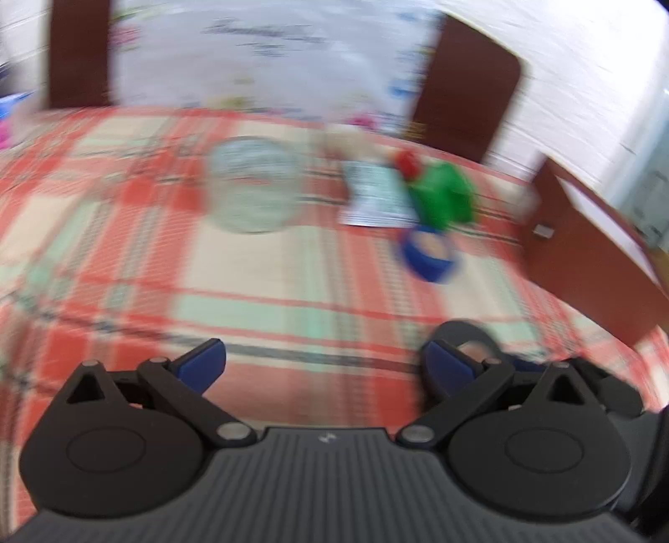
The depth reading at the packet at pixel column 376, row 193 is 0.281 m.
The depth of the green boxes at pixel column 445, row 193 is 0.308 m.
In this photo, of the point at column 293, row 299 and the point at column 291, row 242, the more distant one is the point at column 291, row 242.
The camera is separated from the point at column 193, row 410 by 0.065 m.
